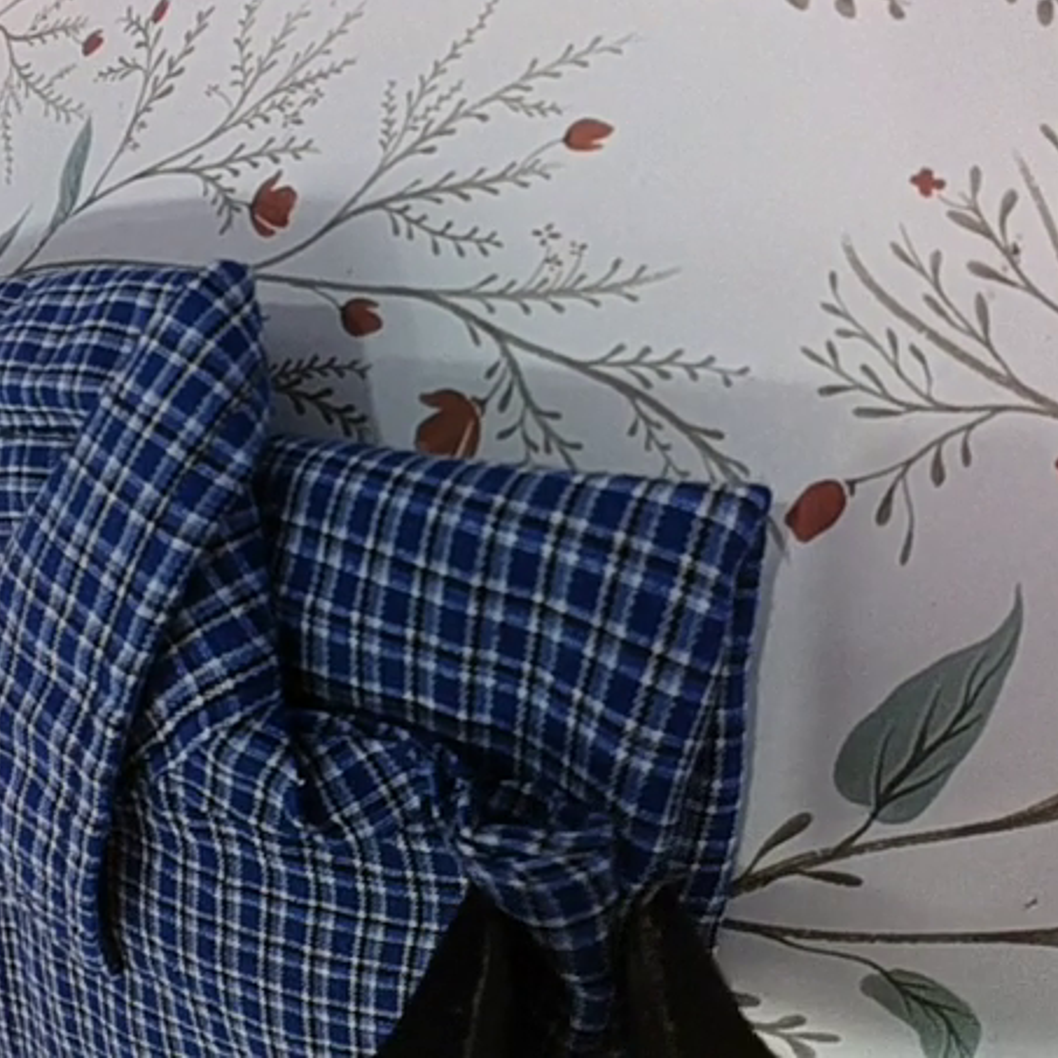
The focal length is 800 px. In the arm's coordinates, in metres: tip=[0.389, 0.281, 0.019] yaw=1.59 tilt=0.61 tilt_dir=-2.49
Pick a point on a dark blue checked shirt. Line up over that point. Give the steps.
Dark blue checked shirt: at (190, 701)
Going straight down, the gripper lands at: (566, 900)
Gap right in the picture ≈ -0.044 m
Gap up in the picture ≈ 0.026 m
Picture right, in the arm's axes = (cos(yaw), sin(yaw)) = (cos(1.59), sin(1.59)) = (-0.019, 1.000)
Picture up, in the arm's axes = (-sin(yaw), cos(yaw)) = (-1.000, -0.019)
Move = gap right * picture right + gap up * picture up = -0.044 * (-0.019, 1.000) + 0.026 * (-1.000, -0.019) = (-0.025, -0.044) m
New position = tip + move = (0.389, 0.281) + (-0.025, -0.044) = (0.364, 0.237) m
Distance to move = sqrt((-0.025)^2 + (-0.044)^2) = 0.051 m
Lined up before moving (within 0.02 m)? 0.051 >= 0.02, so no
